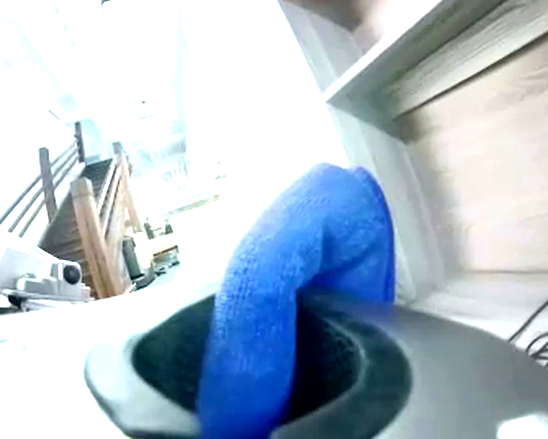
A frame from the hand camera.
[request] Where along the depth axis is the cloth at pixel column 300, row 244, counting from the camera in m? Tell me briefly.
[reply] About 0.09 m.
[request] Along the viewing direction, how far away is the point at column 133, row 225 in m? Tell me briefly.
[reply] Depth: 3.39 m.
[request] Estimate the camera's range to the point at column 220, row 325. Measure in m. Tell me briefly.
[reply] Approximately 0.08 m.
